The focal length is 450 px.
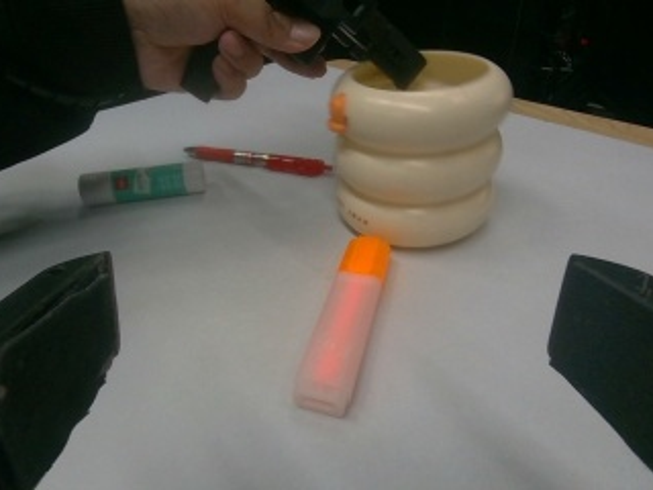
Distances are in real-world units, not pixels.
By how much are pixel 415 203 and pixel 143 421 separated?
0.593ft

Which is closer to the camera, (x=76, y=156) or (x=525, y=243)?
(x=525, y=243)

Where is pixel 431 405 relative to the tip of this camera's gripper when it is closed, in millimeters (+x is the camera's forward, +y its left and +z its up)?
(85, -47, -64)

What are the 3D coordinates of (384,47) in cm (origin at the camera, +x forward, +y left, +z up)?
(26.1, -3.3, 11.4)

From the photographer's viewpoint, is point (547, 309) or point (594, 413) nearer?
point (594, 413)

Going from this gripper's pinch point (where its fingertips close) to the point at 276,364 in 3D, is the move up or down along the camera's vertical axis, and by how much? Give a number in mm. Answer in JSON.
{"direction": "down", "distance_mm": 52}

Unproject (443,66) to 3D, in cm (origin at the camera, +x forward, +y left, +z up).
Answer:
(29.3, -7.5, 11.5)

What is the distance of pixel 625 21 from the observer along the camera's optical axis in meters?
1.673

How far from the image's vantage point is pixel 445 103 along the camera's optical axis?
232 millimetres

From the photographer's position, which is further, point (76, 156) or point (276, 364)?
point (76, 156)

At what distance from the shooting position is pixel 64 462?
0.176 meters

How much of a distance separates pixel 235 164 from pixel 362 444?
0.280m

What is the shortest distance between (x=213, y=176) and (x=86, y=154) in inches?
6.17

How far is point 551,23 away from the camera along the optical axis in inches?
66.96

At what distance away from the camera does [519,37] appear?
1435mm

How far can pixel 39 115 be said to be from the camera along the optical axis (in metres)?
0.258

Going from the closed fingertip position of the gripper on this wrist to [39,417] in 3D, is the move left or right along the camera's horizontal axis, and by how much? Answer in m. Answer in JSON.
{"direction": "left", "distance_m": 0.041}

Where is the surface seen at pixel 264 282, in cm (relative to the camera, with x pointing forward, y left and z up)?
(26.5, 3.8, -2.3)

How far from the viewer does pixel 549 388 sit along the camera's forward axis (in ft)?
0.670

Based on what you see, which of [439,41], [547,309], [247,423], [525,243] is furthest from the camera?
[439,41]

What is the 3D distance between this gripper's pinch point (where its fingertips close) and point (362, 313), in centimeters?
11.6

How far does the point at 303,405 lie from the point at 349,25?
0.193m

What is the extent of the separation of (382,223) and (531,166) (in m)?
0.172

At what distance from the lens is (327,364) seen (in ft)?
0.649

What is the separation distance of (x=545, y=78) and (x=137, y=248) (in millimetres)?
1819

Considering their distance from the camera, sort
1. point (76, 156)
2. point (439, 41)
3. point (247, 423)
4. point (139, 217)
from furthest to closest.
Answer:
point (439, 41) → point (76, 156) → point (139, 217) → point (247, 423)

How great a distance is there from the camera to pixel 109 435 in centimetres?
18.6
